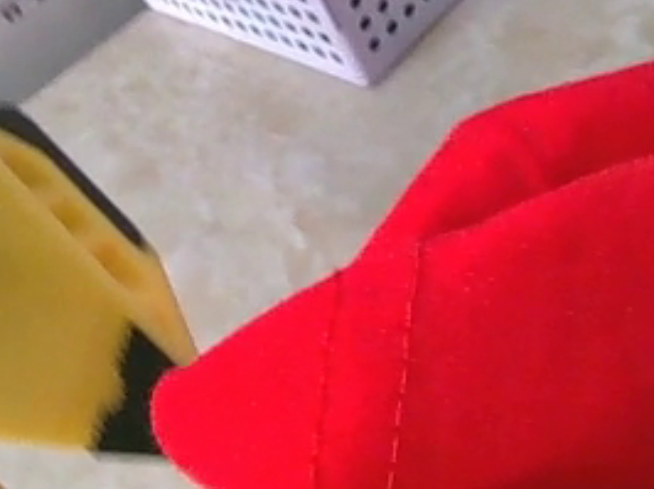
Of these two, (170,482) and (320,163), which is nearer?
(170,482)

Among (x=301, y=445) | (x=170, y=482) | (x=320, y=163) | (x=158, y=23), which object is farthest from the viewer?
(x=158, y=23)

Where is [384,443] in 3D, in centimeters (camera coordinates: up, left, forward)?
(-1.7, -0.5, 8.6)

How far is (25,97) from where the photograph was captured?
2.337ft

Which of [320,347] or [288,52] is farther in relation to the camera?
[288,52]

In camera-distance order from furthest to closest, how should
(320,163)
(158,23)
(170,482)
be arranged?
(158,23) > (320,163) > (170,482)

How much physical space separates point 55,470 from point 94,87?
0.30 metres

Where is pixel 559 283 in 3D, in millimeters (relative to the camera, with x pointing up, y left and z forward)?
(-4, -23, 95)

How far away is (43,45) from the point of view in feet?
2.32

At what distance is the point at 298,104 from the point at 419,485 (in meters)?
0.48

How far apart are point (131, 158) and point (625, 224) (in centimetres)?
50.9

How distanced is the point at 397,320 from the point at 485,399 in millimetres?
11

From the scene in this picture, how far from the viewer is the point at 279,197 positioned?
507mm

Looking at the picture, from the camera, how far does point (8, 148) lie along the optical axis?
0.17 m

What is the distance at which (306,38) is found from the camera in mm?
531

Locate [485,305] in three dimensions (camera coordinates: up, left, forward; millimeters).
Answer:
(-6, -15, 93)

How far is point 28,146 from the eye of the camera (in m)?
0.17

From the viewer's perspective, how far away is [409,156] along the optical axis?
489mm

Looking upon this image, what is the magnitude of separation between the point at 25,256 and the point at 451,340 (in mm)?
91

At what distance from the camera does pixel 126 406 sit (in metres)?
0.16

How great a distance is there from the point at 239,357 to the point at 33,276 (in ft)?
0.26

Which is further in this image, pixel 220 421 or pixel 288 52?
pixel 288 52

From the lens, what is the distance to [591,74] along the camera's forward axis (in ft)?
1.56
